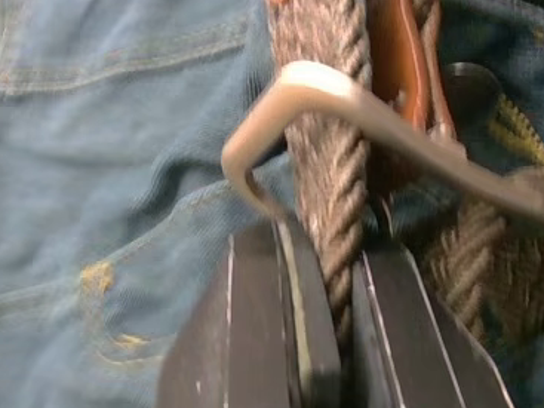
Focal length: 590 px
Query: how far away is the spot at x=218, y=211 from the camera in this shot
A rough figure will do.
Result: 0.18 m
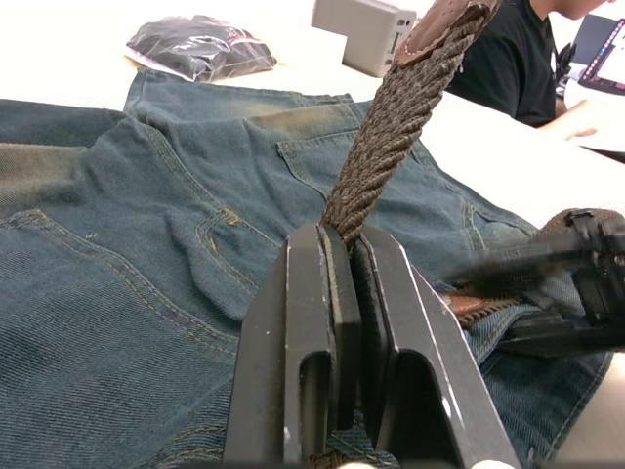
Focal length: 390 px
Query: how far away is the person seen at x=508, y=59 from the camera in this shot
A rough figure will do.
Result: 0.88 m
